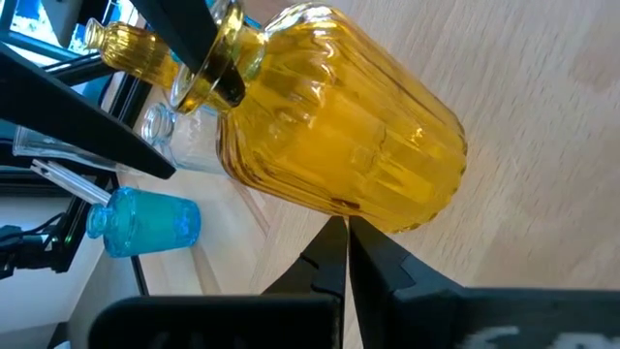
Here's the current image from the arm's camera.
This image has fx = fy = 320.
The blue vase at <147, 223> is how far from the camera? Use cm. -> Close to 30.6 cm.
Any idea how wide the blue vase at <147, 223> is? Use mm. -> Approximately 62 mm.
